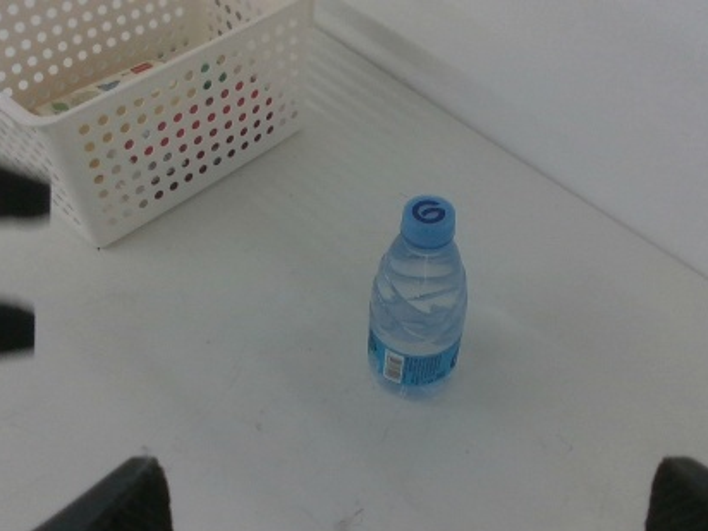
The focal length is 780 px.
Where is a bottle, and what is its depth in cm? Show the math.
Location: (420, 291)
Opposite edges: (373, 288), (466, 303)
Size in the image = √((466 - 373)² + (303 - 288)²) = 94 px
Physical size ≈ 6.1 cm
Distance = focal length · physical size / size in the image = 780 · 6.1 / 94 = 50.6 cm
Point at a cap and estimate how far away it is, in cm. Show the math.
Location: (430, 212)
Opposite edges: (402, 222), (454, 222)
Size in the image = 454 - 402 = 52 px
Physical size ≈ 3.0 cm
Distance = focal length · physical size / size in the image = 780 · 3.0 / 52 = 45.0 cm
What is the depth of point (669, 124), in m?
0.610
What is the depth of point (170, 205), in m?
0.672
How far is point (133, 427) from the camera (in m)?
0.548
